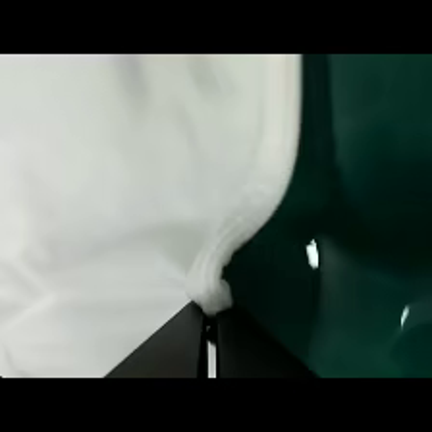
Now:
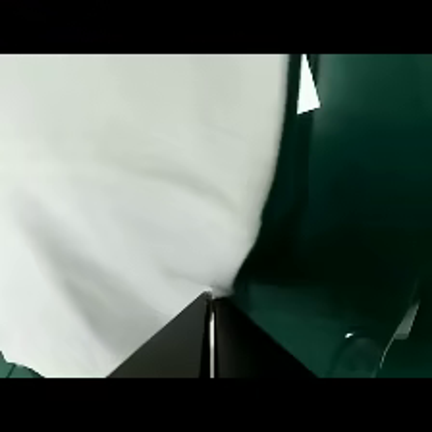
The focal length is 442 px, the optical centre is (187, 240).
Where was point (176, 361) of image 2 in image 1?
on the gripper
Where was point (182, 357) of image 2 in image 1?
on the gripper
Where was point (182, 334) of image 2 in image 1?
on the gripper
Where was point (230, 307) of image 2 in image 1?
on the gripper
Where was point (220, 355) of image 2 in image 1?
on the gripper
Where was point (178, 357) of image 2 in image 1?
on the gripper
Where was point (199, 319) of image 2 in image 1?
on the gripper
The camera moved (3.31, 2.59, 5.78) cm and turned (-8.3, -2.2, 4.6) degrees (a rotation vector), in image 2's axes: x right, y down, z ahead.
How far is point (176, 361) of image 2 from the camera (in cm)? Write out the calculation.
Match in image 1: it moves with the camera, so can't triangulate
Depth by eye ≈ 11.1 cm
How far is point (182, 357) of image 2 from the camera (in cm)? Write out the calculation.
Match in image 1: it moves with the camera, so can't triangulate
Depth by eye ≈ 11.3 cm
